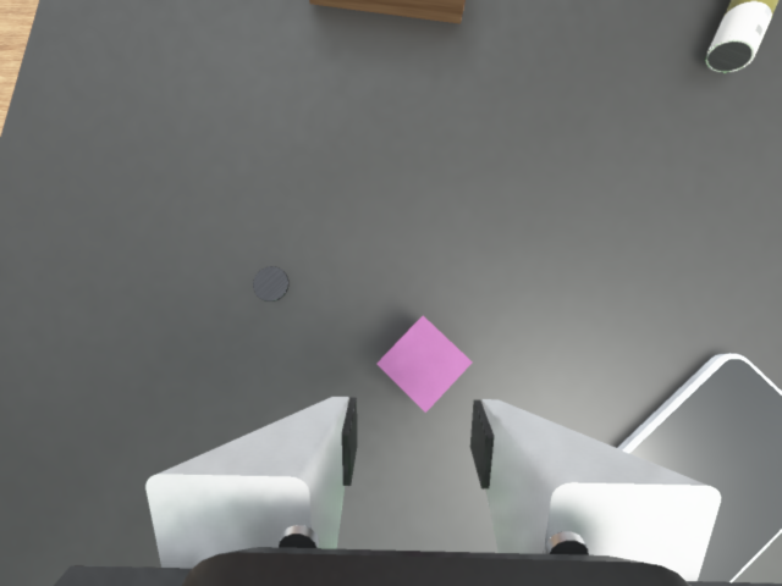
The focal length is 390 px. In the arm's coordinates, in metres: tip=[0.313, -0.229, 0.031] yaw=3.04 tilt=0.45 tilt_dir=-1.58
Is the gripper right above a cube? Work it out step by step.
Cube: pixel (424, 363)
Going straight down, the gripper lands at: (414, 397)
Gap right in the picture ≈ 0.005 m
Gap up in the picture ≈ 0.015 m
Picture right, in the arm's axes = (cos(yaw), sin(yaw)) = (cos(3.04), sin(3.04)) = (-0.995, 0.101)
Picture up, in the arm's axes = (-sin(yaw), cos(yaw)) = (-0.101, -0.995)
Move = gap right × picture right + gap up × picture up = 0.005 × (-0.995, 0.101) + 0.015 × (-0.101, -0.995) = (-0.006, -0.014) m
Target = tip + move = (0.313, -0.229) + (-0.006, -0.014) = (0.307, -0.243) m
Distance to move = √((-0.006)² + (-0.014)²) = 0.015 m
Lined up (within 0.02 m)? 0.015 < 0.02, so yes
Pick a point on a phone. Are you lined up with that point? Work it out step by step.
Phone: pixel (725, 454)
Going straight down, the gripper lands at: (414, 397)
Gap right in the picture ≈ 0.143 m
Gap up in the picture ≈ -0.025 m
Picture right, in the arm's axes = (cos(yaw), sin(yaw)) = (cos(3.04), sin(3.04)) = (-0.995, 0.101)
Picture up, in the arm's axes = (-sin(yaw), cos(yaw)) = (-0.101, -0.995)
Move = gap right × picture right + gap up × picture up = 0.143 × (-0.995, 0.101) + (-0.025) × (-0.101, -0.995) = (-0.140, 0.039) m
Target = tip + move = (0.313, -0.229) + (-0.140, 0.039) = (0.173, -0.190) m
Distance to move = √((-0.140)² + 0.039²) = 0.145 m
Lined up (within 0.02 m)? 0.145 ≥ 0.02, so no
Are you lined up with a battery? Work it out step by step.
Battery: pixel (739, 34)
Going straight down, the gripper lands at: (414, 397)
Gap right in the picture ≈ 0.168 m
Gap up in the picture ≈ 0.186 m
Picture right, in the arm's axes = (cos(yaw), sin(yaw)) = (cos(3.04), sin(3.04)) = (-0.995, 0.101)
Picture up, in the arm's axes = (-sin(yaw), cos(yaw)) = (-0.101, -0.995)
Move = gap right × picture right + gap up × picture up = 0.168 × (-0.995, 0.101) + 0.186 × (-0.101, -0.995) = (-0.186, -0.168) m
Target = tip + move = (0.313, -0.229) + (-0.186, -0.168) = (0.127, -0.397) m
Distance to move = √((-0.186)² + (-0.168)²) = 0.251 m
Lined up (within 0.02 m)? 0.251 ≥ 0.02, so no
